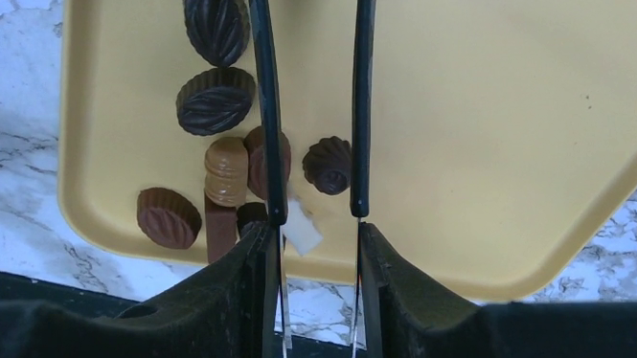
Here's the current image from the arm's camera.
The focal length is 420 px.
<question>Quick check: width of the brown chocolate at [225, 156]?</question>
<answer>1.8 cm</answer>
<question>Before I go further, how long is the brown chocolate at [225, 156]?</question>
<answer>3.3 cm</answer>
